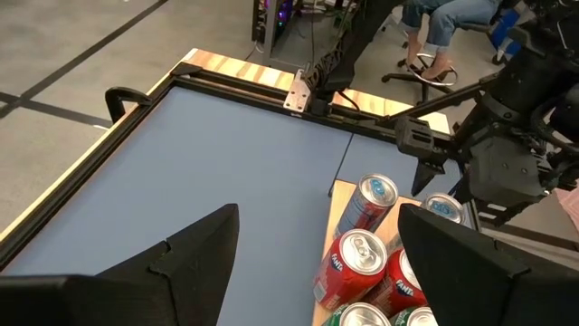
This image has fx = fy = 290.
Query: Is the canned beverage at pixel (350, 272) still farther away than 3.7 in along the line the tool tip is pointing? Answer in JSON.
Result: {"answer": true}
Query: If you want to line up with the canned beverage at pixel (350, 272), is it a left or a right move? Answer in JSON.
Result: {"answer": "right"}
Query: What is the fingertip distance to the can at pixel (374, 196)? (in inches) Answer in JSON.
Result: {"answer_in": 10.9}
Query: From what the wrist cam shows, up or down to be dead-on the canned beverage at pixel (350, 272)? Answer in JSON.
Result: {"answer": "down"}
